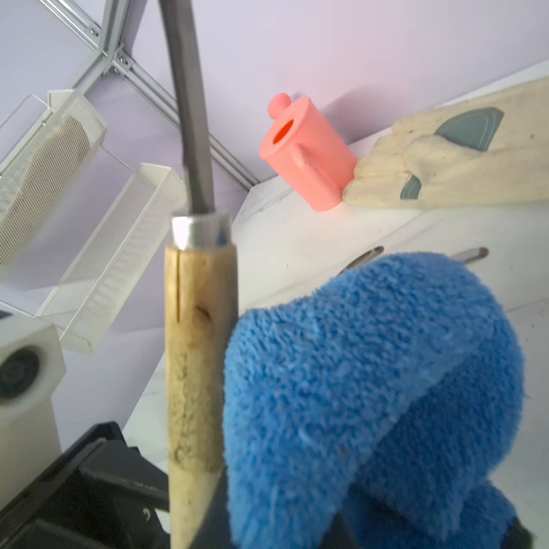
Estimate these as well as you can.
width of the pink watering can in scene: 8.7 cm.
camera depth of the pink watering can: 38.6 cm.
